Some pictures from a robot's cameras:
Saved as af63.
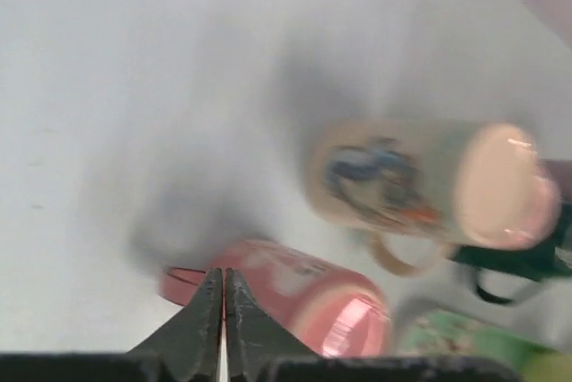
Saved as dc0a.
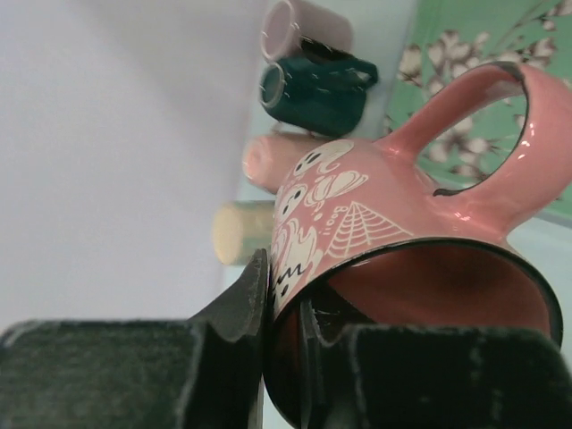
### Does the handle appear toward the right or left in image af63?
Right

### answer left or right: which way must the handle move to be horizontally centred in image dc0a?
Left

